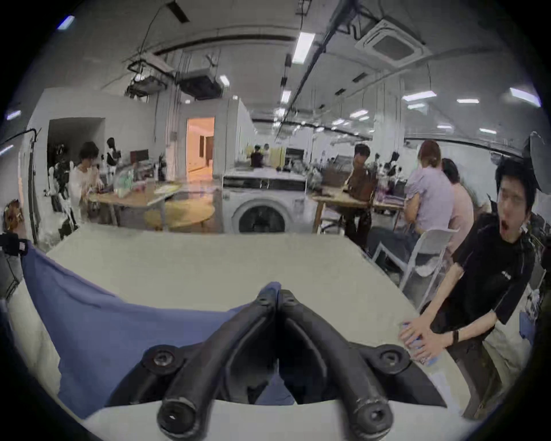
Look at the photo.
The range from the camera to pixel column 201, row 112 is 4.65 meters.
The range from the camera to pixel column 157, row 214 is 1.38 meters.
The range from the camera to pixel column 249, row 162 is 5.65 meters.
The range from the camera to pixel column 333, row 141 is 6.84 meters.
